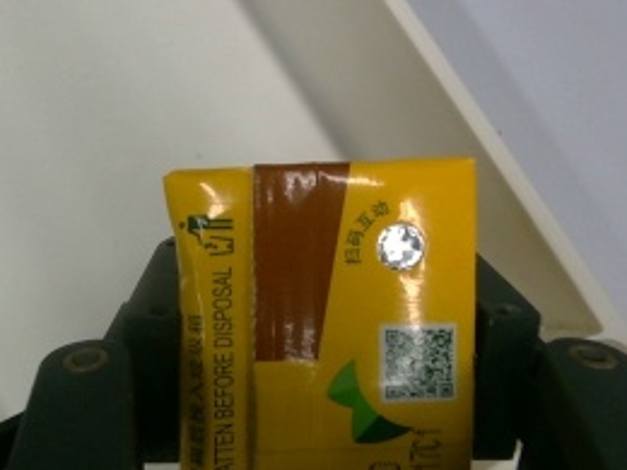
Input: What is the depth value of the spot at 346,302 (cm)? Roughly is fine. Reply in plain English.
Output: 7 cm from the camera.
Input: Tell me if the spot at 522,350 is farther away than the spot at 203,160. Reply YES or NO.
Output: NO
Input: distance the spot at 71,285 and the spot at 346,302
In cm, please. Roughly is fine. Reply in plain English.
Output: It comes to 17 cm.
